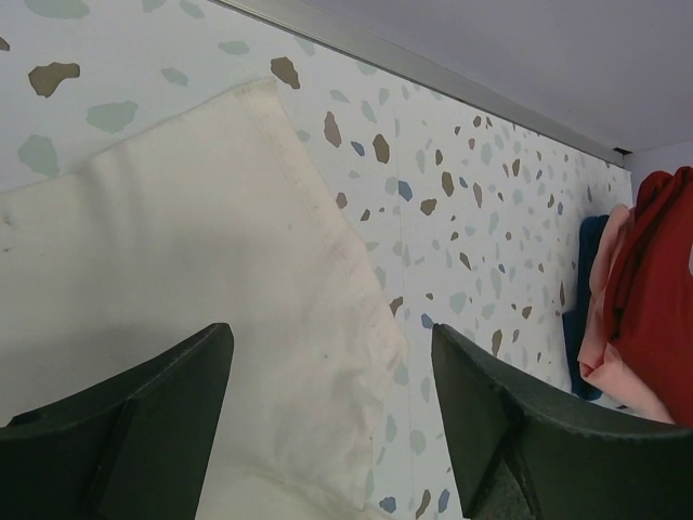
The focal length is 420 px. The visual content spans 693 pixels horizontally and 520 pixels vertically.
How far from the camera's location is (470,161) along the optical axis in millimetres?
342

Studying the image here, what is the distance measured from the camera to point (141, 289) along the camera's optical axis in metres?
0.175

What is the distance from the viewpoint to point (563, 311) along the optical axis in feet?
1.439

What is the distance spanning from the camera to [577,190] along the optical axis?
0.483 metres

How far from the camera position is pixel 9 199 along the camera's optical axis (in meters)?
0.148

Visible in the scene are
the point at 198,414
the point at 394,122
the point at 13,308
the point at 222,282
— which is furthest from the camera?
the point at 394,122

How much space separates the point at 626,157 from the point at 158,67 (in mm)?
707

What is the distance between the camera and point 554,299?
1.399 feet

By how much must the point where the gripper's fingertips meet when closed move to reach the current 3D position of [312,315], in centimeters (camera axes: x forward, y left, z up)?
(8.2, 1.4, -0.4)

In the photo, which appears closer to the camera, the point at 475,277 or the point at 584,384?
the point at 475,277

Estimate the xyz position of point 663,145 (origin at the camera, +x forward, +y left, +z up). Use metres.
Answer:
(0.620, -0.460, 0.175)

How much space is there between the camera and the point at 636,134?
57.6cm

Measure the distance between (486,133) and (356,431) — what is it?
26.5cm

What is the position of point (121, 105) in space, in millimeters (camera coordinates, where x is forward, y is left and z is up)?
(175, 97, 66)

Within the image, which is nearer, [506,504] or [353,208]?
[506,504]

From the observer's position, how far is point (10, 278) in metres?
0.147

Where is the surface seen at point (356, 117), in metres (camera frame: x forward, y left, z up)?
(0.262, -0.002, 0.091)

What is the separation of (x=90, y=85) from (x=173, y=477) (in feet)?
0.504

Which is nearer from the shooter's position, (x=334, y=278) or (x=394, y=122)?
(x=334, y=278)

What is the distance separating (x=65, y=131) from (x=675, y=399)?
0.538m

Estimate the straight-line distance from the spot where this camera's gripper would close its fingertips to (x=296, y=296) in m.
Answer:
0.080

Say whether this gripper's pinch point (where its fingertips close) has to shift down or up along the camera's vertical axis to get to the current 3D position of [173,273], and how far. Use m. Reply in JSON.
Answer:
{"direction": "up", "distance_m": 0.020}

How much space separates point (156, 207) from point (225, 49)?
3.49 inches

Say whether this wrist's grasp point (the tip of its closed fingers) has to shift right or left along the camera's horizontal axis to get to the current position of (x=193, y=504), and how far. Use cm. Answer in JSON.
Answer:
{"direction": "left", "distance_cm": 3.5}

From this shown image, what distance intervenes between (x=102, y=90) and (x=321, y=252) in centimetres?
12.6

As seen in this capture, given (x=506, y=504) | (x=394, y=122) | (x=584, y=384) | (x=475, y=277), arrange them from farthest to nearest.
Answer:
(x=584, y=384)
(x=475, y=277)
(x=394, y=122)
(x=506, y=504)

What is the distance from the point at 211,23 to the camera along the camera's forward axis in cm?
20.3
